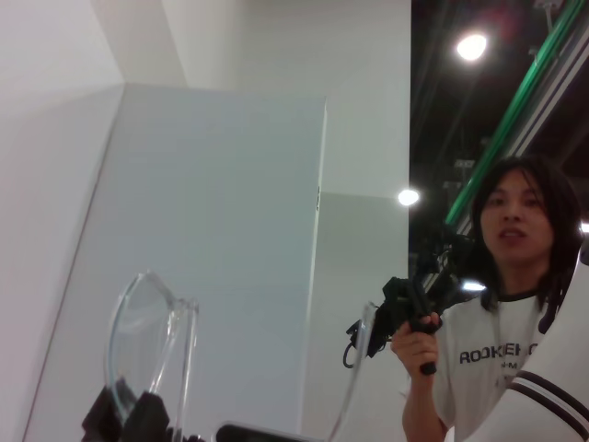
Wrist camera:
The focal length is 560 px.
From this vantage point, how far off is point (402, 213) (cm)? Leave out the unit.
204.6
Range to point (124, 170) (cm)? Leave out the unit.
97.2
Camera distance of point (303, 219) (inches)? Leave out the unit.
37.0
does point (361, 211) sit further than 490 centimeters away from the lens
No.
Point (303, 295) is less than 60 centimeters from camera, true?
No.
